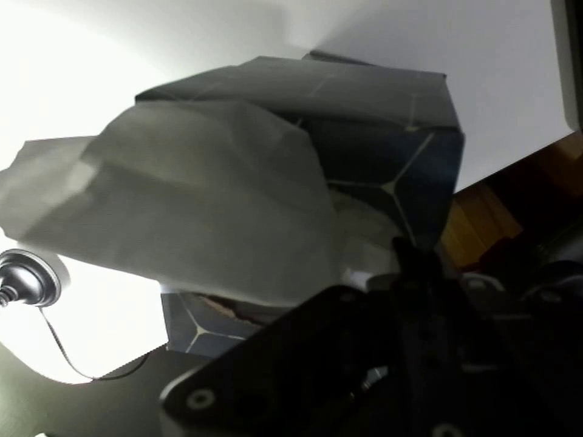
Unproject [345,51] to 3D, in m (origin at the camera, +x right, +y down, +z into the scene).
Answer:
(0.049, -0.149, 0.396)

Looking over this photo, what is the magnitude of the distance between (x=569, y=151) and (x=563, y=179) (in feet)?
0.237

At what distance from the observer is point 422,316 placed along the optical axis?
0.102 metres

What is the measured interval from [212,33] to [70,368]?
535 mm

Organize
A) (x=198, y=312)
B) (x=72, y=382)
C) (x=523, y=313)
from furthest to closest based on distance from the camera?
(x=72, y=382)
(x=198, y=312)
(x=523, y=313)

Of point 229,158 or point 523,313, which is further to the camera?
point 229,158

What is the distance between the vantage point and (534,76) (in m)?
0.362

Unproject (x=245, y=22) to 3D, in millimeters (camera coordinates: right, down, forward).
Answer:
(-41, -177, 410)

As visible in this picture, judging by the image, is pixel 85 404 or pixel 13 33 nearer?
pixel 13 33

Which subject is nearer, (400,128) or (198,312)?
(400,128)

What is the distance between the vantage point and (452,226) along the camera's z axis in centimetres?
118.1

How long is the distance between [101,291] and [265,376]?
56.8 centimetres

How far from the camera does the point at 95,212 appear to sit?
152 mm

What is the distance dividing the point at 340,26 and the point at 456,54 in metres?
0.104

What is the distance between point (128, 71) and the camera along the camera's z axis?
1.515ft

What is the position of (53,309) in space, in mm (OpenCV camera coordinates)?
(-320, 123, 635)

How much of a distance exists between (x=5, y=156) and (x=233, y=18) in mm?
327

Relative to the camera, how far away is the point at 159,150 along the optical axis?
158mm

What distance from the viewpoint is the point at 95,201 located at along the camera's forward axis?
0.153 meters

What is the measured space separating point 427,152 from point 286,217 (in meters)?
0.054

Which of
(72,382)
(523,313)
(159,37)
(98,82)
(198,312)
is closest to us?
(523,313)

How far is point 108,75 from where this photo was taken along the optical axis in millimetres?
470

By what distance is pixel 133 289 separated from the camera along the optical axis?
58.7cm
